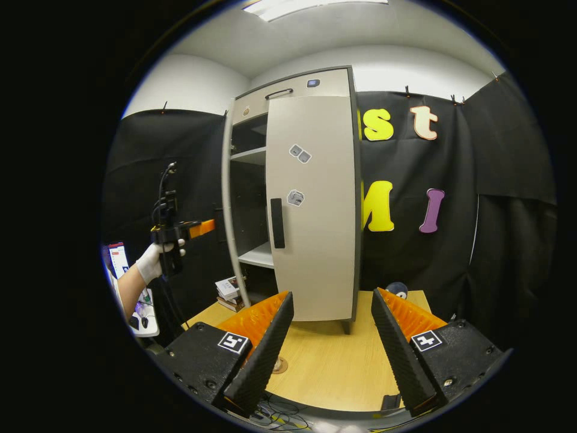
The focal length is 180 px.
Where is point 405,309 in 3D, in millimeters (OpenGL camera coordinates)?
(75, -71, -87)

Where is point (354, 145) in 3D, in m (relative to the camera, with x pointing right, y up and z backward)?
(0.174, 0.233, -0.456)

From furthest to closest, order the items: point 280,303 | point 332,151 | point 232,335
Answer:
point 332,151 > point 280,303 > point 232,335

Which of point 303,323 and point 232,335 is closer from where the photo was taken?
point 232,335

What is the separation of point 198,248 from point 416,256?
4.740 feet

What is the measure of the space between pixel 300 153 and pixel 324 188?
14.0 centimetres

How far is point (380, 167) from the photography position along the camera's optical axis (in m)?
0.880

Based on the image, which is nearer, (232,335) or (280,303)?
(232,335)

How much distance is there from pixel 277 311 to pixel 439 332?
0.354ft

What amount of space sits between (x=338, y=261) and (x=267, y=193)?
0.319 metres

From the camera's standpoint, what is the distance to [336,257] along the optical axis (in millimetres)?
525

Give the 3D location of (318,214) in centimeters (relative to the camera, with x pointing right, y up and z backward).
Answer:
(8.6, 0.5, -51.7)

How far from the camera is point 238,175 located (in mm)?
772

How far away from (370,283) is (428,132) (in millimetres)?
1170

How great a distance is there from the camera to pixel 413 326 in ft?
0.218

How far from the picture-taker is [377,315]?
0.106 meters

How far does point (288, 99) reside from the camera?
0.492m

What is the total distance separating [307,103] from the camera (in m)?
0.471

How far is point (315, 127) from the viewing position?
0.475m

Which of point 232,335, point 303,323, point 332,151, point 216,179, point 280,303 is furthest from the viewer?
point 216,179

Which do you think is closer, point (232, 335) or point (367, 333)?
point (232, 335)

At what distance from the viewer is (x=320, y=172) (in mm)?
495

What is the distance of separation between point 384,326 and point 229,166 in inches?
30.18
